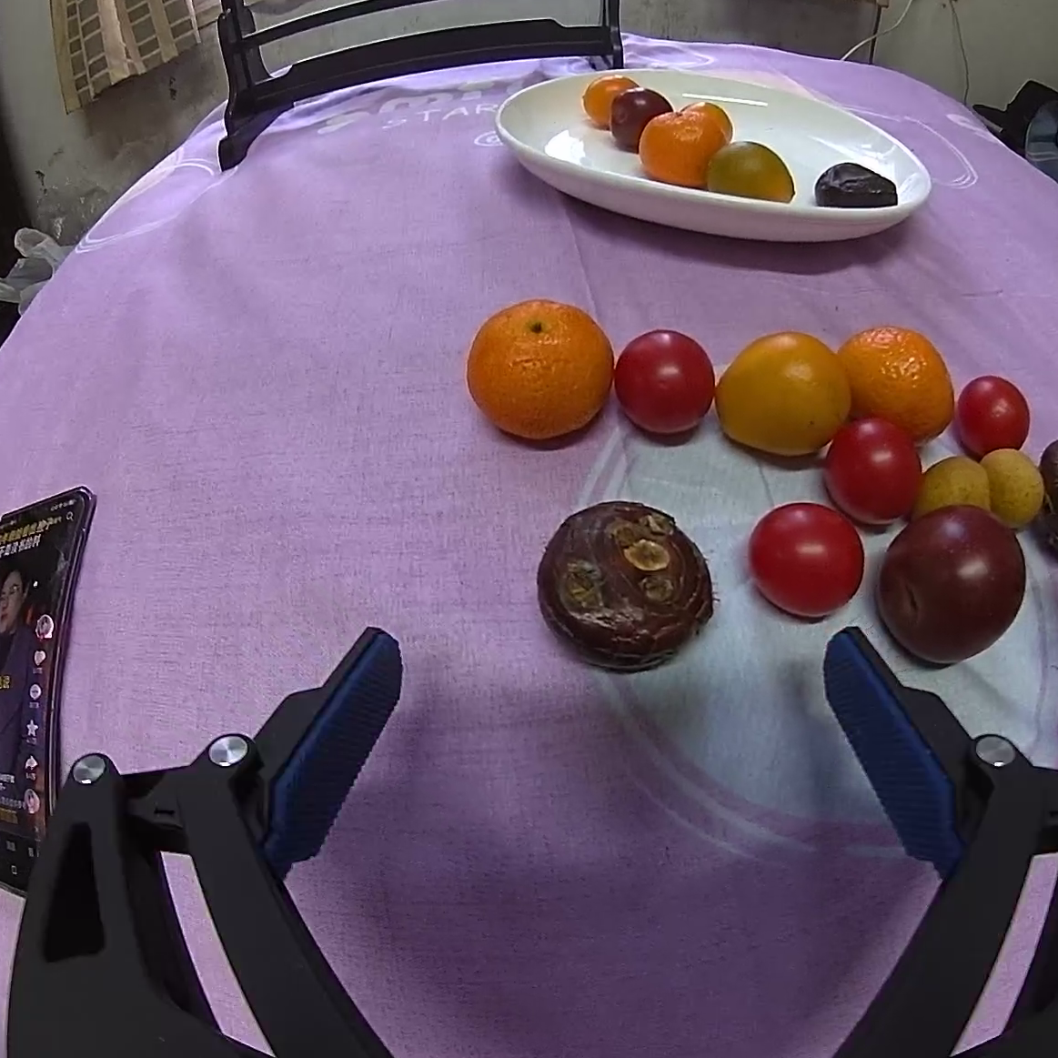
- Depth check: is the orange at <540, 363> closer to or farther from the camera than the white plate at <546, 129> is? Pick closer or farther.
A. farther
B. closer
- B
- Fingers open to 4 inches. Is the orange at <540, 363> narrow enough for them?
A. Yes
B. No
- A
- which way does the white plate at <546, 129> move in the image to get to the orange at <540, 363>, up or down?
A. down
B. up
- A
